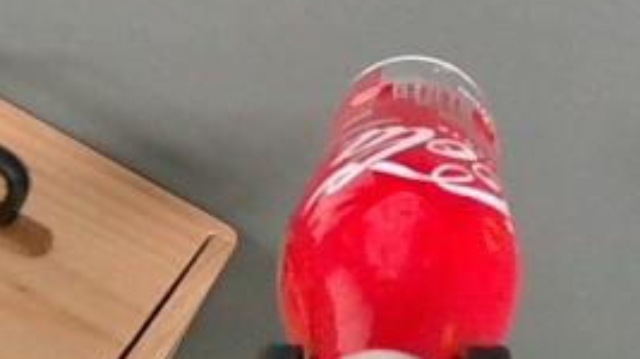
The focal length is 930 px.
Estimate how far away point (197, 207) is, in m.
0.580
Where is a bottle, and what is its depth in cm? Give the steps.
Pixel: (396, 278)
Endpoints: (286, 330), (504, 330)
Span in the image = 504 - 286 = 218 px
Real span ≈ 4.0 cm
Depth = focal length · real span / span in the image = 930 · 4.0 / 218 = 17.1 cm
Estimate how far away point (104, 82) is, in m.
0.564
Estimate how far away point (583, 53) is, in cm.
55.7
